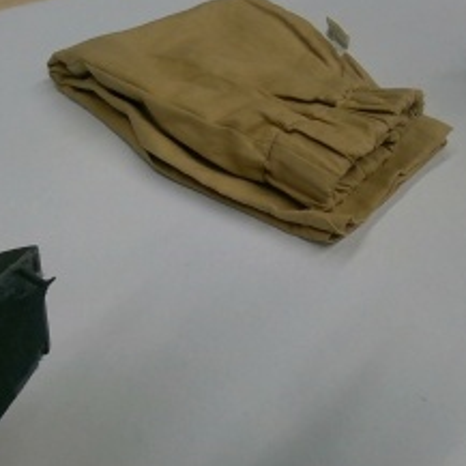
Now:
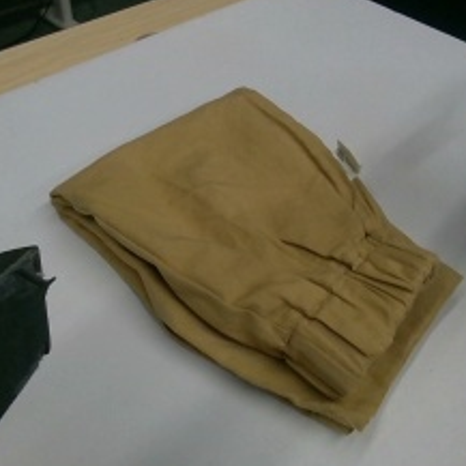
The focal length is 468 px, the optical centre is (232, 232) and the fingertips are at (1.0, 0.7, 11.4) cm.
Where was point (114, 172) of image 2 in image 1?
[109, 43]
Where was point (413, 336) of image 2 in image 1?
[399, 170]
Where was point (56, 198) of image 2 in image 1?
[54, 66]
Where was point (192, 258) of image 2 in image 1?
[177, 91]
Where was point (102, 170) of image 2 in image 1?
[97, 40]
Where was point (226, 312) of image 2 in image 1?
[208, 131]
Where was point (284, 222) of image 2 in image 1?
[271, 80]
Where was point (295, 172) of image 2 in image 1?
[285, 52]
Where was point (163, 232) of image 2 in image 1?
[151, 77]
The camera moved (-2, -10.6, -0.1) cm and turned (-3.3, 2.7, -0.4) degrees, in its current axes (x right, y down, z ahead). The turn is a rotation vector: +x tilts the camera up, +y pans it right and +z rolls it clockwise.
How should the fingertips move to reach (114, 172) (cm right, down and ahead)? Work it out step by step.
Match in image 1: (109, 43)
Lens distortion: small
Without the rotation = (109, 43) rotated by (3.3, -2.7, 0.4) degrees = (83, 7)
Shift in y = 7 - 172 = -165 px
Pixels from centre = 7 - 232 = -225 px
Depth = (focal length × move down - pixels from centre × move ahead) / shift = (468 × (-10.6) - (-225) × (-0.1)) / (-165) = (-4960.8 - 22.5) / (-165) = -4983.3 / (-165) = 30.2 cm
Right of the camera = (x - centre x) × depth / focal length = (114 - 232) × 30.2 / 468 = -7.6 cm
Down from the camera = (y - centre y) × depth / focal length = (172 - 232) × 30.2 / 468 = -3.9 cm
From the fingertips = (right, down, depth) - fingertips = (-7.6, -3.9, 30.2) - (1.0, 0.7, 11.4) = (-8.6, -4.6, 18.8) cm
Would the fingertips close on that exact spot? no
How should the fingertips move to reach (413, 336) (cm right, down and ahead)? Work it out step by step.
Match in image 1: (399, 170)
Lens distortion: small
Without the rotation = (399, 170) rotated by (3.3, -2.7, 0.4) degrees = (376, 145)
Shift in y = 145 - 336 = -191 px
Pixels from centre = 145 - 232 = -87 px
Depth = (focal length × move down - pixels from centre × move ahead) / shift = (468 × (-10.6) - (-87) × (-0.1)) / (-191) = (-4960.8 - 8.7) / (-191) = -4969.5 / (-191) = 26.0 cm
Right of the camera = (x - centre x) × depth / focal length = (413 - 232) × 26.0 / 468 = 10.1 cm
Down from the camera = (y - centre y) × depth / focal length = (336 - 232) × 26.0 / 468 = 5.8 cm
From the fingertips = (right, down, depth) - fingertips = (10.1, 5.8, 26.0) - (1.0, 0.7, 11.4) = (9.1, 5.1, 14.6) cm
Would the fingertips close on that exact spot? no
